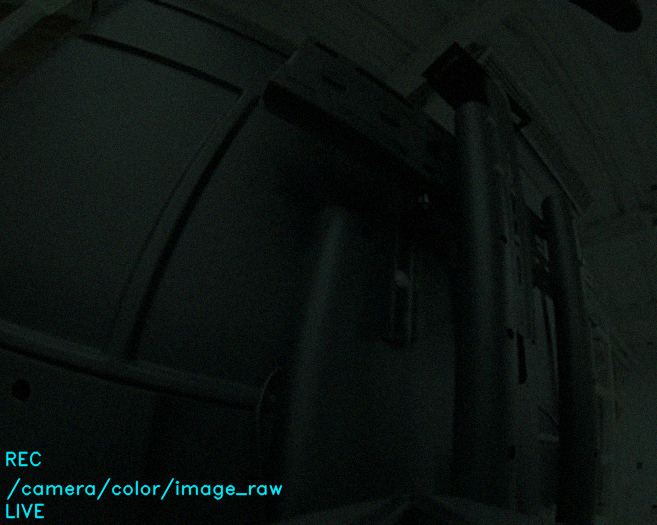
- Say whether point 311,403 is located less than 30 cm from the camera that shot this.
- Yes.
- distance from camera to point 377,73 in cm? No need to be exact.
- About 167 cm.
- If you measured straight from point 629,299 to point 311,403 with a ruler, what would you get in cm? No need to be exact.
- About 404 cm.
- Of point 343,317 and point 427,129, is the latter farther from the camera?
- Yes.
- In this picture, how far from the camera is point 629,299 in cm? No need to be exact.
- About 241 cm.
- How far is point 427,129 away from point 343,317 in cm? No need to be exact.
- About 25 cm.
